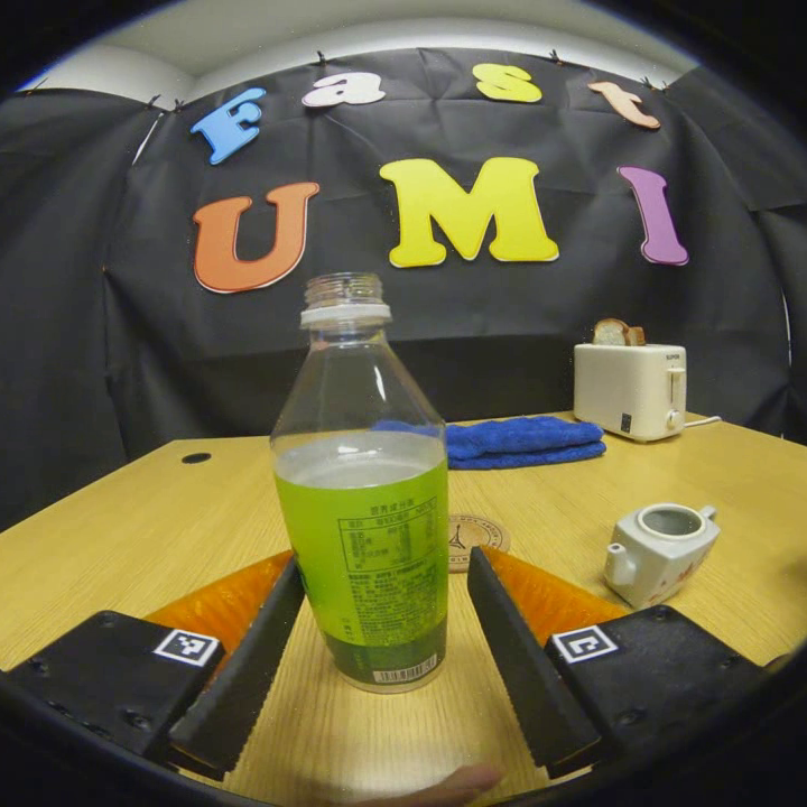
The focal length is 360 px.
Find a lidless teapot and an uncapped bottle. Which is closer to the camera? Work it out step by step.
Lidless teapot: pixel (659, 552), depth ≈ 12.7 cm
Uncapped bottle: pixel (364, 492), depth ≈ 10.5 cm
Depths: 10.5 < 12.7
Closer to the camera: uncapped bottle
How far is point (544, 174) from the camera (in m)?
0.55
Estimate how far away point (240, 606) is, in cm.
9.6
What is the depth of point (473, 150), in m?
0.56
